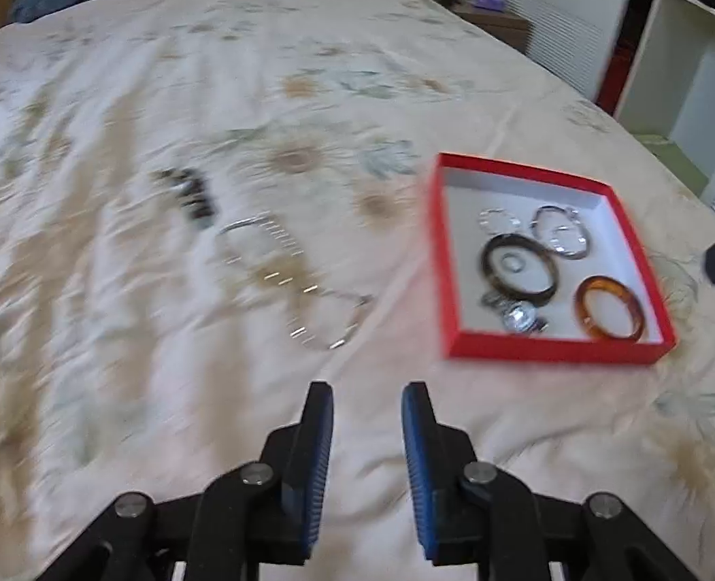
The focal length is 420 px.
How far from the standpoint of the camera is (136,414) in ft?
0.83

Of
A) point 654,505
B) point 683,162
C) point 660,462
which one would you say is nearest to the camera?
point 654,505

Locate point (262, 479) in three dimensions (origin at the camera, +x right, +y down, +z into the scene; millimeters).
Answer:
(-18, 37, 73)

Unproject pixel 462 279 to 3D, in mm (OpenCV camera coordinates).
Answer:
(87, -9, 341)

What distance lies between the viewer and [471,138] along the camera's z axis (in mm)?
471

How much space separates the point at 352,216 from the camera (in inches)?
14.90

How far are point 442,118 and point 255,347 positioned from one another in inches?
15.04

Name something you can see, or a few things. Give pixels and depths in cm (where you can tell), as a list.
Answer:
- flowered quilt [102, 167]: 40.1 cm
- silver chain [299, 283]

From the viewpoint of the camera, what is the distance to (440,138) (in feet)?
1.53

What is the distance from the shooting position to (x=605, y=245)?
1.273ft

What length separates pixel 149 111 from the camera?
0.50m

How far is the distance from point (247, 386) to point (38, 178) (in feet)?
1.35

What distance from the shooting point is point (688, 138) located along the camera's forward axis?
4.559 feet

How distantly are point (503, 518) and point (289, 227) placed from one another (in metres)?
0.33

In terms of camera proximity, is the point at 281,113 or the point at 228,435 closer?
the point at 228,435

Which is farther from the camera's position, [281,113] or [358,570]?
[281,113]

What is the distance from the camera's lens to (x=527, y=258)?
1.194ft

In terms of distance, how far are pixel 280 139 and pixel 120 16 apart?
972mm
